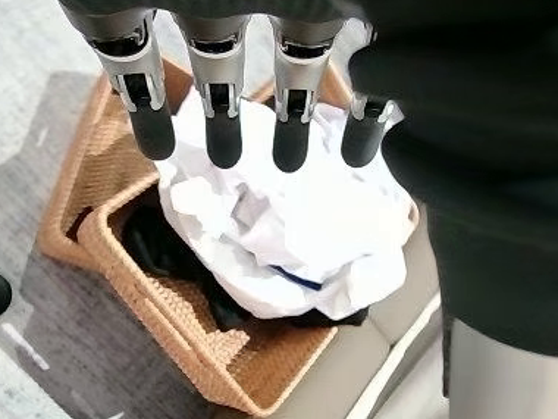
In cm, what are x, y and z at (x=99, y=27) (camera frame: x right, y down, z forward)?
(-4.2, -4.2, 10.8)

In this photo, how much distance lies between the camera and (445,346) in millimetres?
70

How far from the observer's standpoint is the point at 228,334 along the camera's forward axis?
560 mm

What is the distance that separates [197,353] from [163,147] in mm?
322

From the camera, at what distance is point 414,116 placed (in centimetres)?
5.8

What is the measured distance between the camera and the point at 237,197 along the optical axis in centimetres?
48.6

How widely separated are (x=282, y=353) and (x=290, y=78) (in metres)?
0.434

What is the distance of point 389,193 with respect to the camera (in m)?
0.550

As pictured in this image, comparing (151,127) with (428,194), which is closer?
(428,194)

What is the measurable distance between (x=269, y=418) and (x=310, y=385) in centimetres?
6.0

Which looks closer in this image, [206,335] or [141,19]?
[141,19]

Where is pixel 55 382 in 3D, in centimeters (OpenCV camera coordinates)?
(-29.0, 22.5, 55.4)

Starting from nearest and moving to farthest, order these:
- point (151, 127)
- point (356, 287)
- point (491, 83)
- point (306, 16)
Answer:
1. point (491, 83)
2. point (306, 16)
3. point (151, 127)
4. point (356, 287)

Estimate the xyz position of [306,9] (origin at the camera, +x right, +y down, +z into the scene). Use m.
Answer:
(0.005, -0.036, 0.088)

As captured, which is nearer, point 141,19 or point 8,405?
point 141,19

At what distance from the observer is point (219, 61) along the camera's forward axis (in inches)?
5.71

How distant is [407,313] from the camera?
0.592 meters

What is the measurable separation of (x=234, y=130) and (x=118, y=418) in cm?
55.8

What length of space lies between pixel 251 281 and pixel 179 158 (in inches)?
5.98

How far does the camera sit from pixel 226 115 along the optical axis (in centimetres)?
17.0

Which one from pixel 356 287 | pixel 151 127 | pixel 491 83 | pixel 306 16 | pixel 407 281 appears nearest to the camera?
pixel 491 83

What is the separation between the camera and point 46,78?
62.2 centimetres

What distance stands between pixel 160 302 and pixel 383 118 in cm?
33.9
